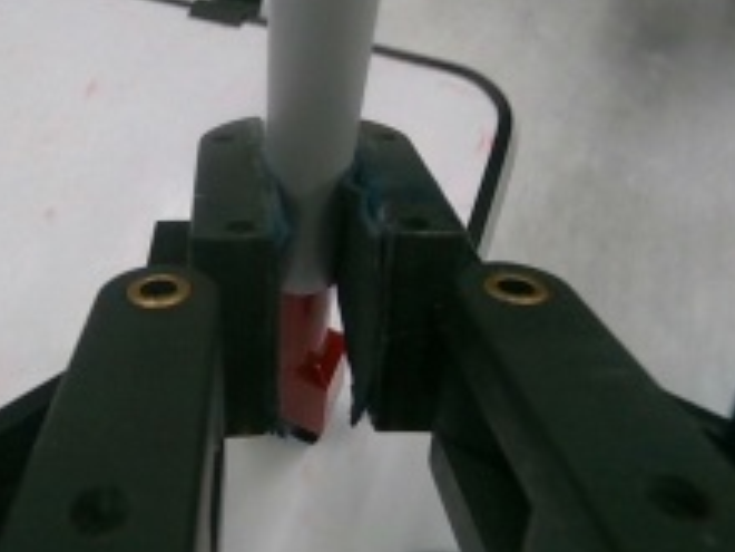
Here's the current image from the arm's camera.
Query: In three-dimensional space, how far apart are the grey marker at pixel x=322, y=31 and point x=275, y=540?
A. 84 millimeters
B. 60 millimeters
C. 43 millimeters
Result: A. 84 millimeters
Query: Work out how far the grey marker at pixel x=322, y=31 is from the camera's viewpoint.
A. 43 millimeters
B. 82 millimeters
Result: B. 82 millimeters
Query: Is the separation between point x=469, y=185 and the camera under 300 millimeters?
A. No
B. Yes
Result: B. Yes
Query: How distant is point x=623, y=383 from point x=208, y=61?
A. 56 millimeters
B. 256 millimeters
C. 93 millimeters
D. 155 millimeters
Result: D. 155 millimeters
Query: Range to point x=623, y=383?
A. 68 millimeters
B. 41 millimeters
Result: A. 68 millimeters
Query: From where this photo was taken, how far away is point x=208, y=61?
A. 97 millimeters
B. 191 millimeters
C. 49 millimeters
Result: B. 191 millimeters
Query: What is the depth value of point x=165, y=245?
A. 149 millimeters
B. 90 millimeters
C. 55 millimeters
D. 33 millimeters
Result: B. 90 millimeters
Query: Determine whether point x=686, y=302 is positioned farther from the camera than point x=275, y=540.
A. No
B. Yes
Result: B. Yes
